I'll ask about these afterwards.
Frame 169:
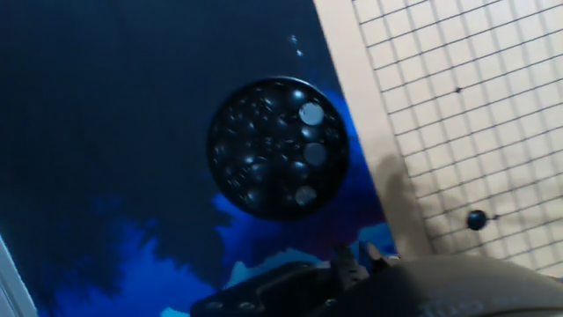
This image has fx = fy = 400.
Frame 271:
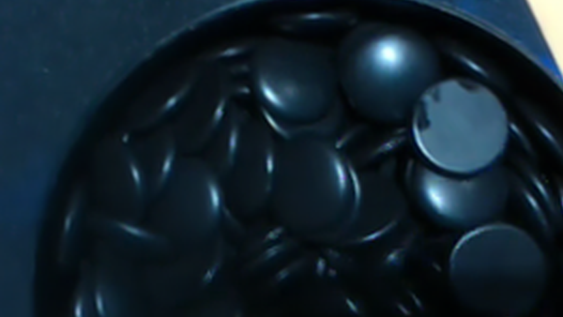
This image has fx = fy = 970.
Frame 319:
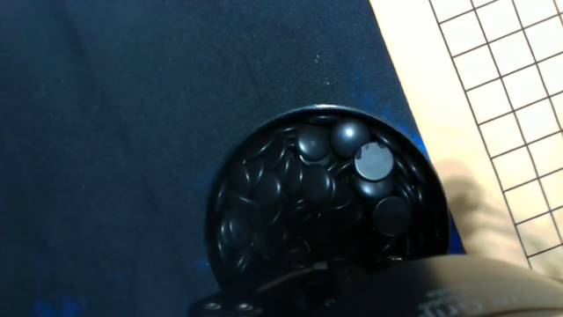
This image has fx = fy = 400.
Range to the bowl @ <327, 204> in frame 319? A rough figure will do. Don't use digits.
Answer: Twenty-two centimetres
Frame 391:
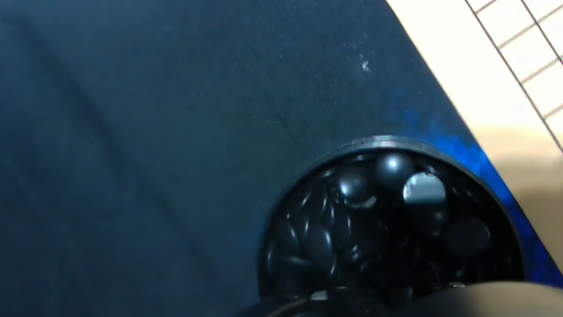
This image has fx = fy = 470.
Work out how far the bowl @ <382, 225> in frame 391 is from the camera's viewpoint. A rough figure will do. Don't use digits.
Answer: Twenty-three centimetres
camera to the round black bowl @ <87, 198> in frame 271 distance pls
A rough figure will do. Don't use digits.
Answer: Twenty-one centimetres
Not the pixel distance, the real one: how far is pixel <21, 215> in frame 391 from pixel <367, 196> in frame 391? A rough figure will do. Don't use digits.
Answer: Twenty-three centimetres
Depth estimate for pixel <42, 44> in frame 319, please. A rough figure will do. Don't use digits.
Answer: Twenty-six centimetres
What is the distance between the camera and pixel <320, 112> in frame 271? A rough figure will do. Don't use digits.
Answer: Twenty-one centimetres
